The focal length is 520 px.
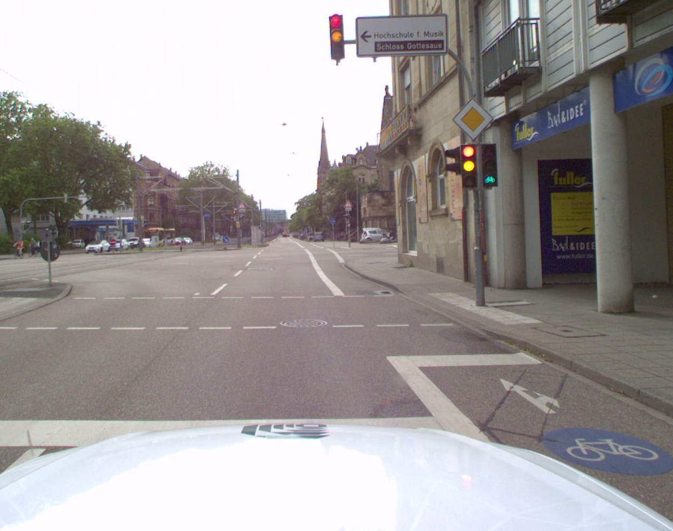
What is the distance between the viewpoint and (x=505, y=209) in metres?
12.6

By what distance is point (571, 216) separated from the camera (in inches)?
508

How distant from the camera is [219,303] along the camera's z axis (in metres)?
10.9

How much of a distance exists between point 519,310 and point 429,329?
2367 millimetres

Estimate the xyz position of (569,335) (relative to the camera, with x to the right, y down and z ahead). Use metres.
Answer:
(2.91, 0.85, 7.17)

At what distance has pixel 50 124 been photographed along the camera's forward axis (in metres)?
61.9

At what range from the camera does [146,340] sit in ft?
23.3

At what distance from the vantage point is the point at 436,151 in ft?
54.6

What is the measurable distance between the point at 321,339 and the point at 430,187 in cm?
1081

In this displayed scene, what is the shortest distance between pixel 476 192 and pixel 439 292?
2.67 meters

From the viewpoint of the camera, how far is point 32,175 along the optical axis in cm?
6250

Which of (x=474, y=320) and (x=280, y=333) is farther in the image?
(x=474, y=320)

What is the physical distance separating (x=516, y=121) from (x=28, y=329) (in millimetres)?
10678

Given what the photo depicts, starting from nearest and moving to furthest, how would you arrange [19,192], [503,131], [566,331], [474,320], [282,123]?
[566,331], [474,320], [503,131], [282,123], [19,192]

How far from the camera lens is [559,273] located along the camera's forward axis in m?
13.4

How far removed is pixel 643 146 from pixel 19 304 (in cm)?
1443

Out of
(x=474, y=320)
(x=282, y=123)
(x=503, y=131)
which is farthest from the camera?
(x=282, y=123)

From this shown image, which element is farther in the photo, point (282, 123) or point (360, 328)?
point (282, 123)

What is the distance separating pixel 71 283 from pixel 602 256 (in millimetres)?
14262

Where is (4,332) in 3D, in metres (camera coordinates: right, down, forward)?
(-5.04, 1.01, 7.43)

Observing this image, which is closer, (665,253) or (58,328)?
(58,328)

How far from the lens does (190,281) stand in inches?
635

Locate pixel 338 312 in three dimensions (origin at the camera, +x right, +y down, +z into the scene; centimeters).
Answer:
(-3, 83, 967)
